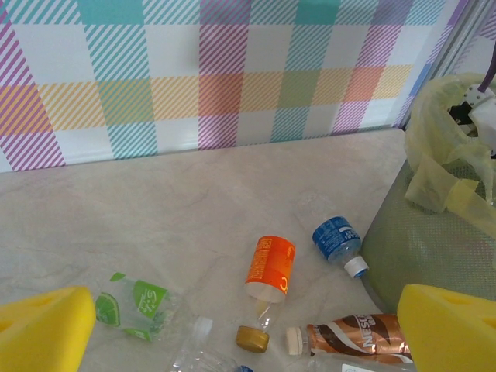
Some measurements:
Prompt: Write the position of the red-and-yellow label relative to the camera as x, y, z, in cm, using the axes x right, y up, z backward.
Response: (4.1, -10.0, -41.9)

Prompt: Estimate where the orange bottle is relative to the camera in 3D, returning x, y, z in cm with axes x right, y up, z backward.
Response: (3.4, -11.7, -40.5)

